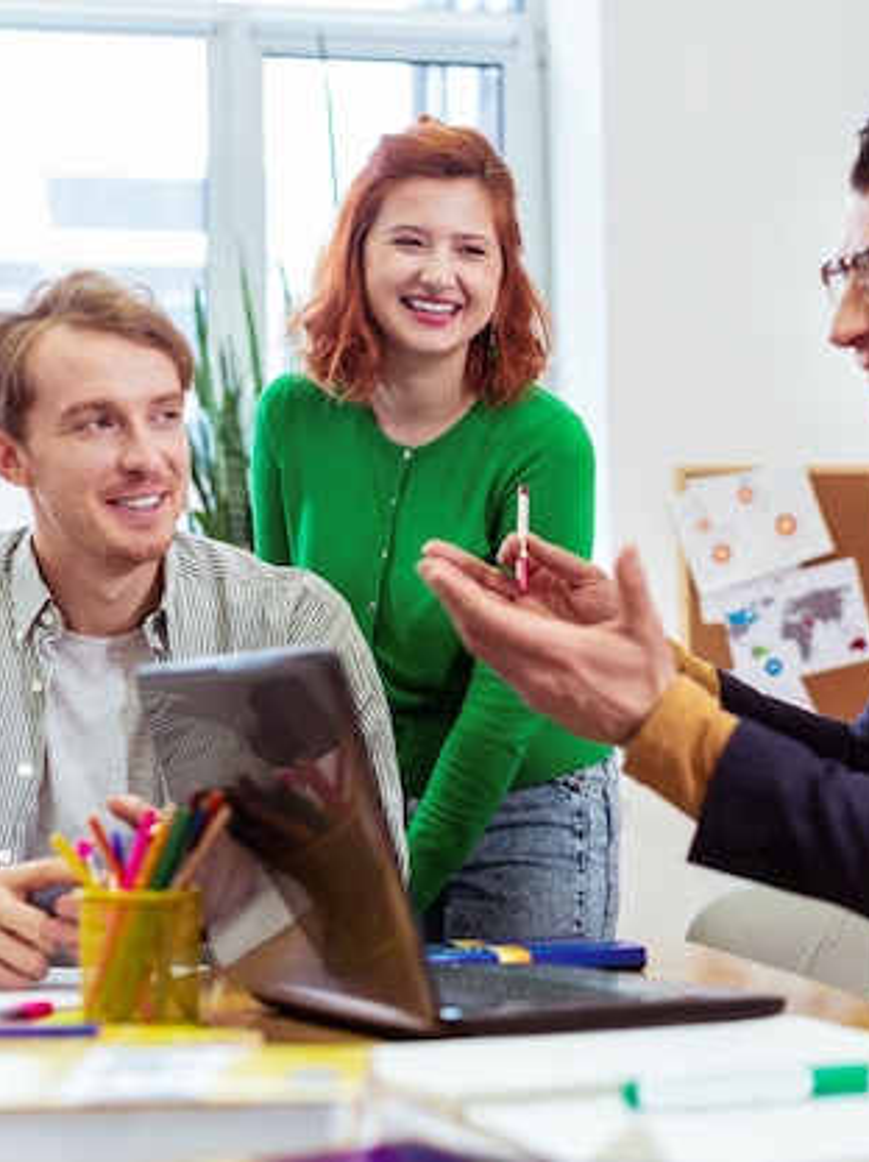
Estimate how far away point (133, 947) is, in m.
1.34
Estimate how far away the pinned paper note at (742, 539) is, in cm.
414.1
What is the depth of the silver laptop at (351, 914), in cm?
127.3
